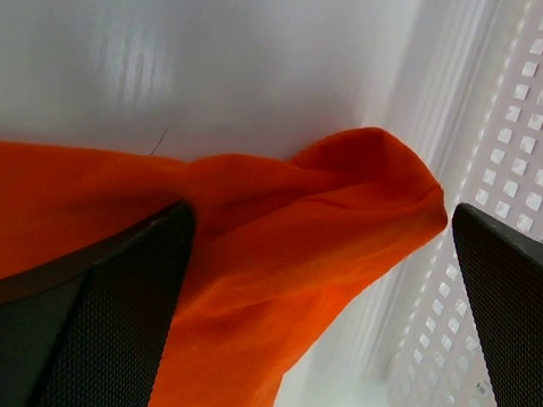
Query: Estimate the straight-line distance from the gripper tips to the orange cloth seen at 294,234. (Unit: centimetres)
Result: 1.3 cm
